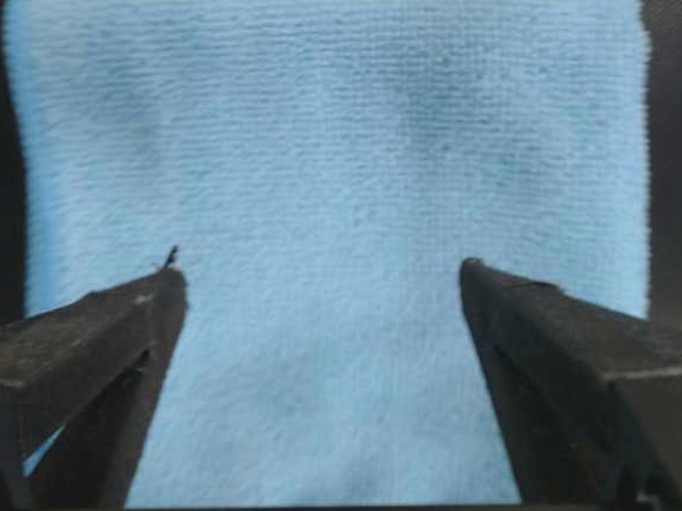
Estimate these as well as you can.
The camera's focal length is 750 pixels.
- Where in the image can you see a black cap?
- No black cap visible.
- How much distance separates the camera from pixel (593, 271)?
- 6.9 inches.
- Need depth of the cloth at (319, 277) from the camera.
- 6.9 inches.
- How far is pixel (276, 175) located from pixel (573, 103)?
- 2.7 inches.
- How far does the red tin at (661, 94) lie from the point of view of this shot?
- No red tin visible.
